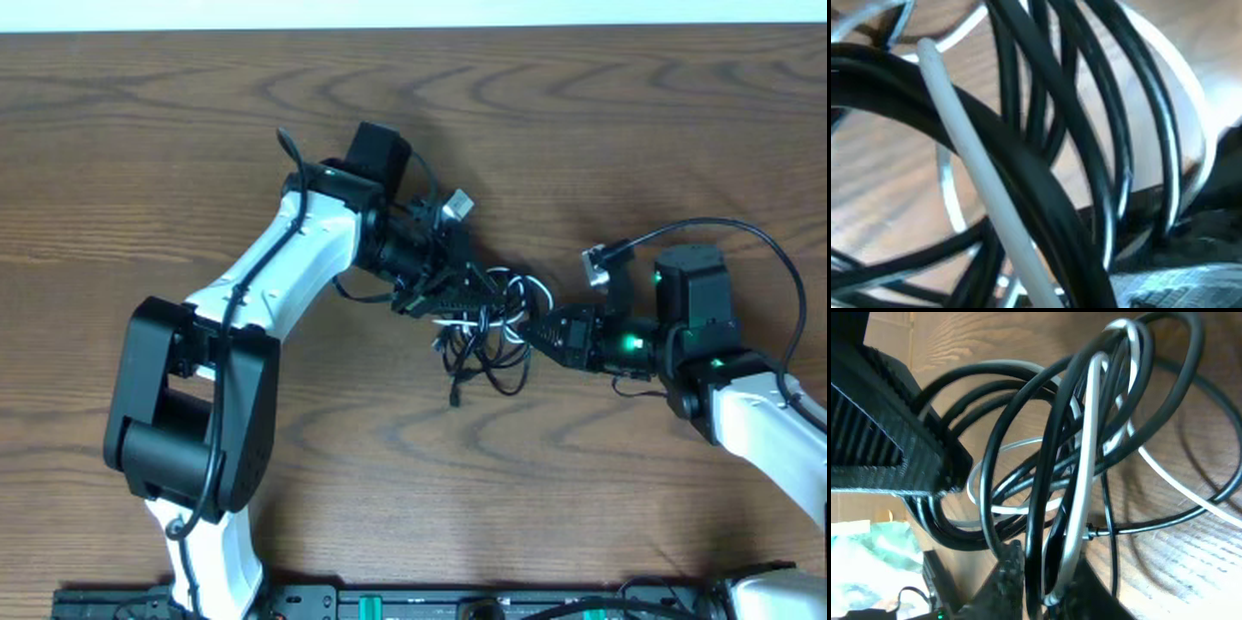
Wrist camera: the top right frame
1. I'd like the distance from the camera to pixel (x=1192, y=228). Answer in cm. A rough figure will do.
14 cm
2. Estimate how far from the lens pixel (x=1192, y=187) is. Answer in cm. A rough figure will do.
16 cm
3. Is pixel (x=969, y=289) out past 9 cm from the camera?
yep
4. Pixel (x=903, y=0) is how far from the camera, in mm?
172 mm
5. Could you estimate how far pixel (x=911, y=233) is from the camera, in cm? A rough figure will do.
24 cm
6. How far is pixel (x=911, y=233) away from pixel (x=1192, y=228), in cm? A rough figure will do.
14 cm
